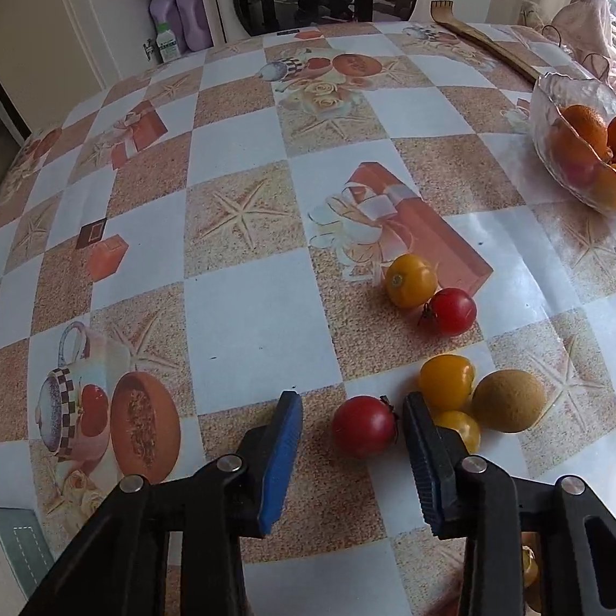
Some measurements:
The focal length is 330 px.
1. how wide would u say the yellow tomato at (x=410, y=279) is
2.1 centimetres
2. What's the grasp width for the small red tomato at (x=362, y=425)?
2.3 centimetres
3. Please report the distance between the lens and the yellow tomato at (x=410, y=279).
12.8 centimetres
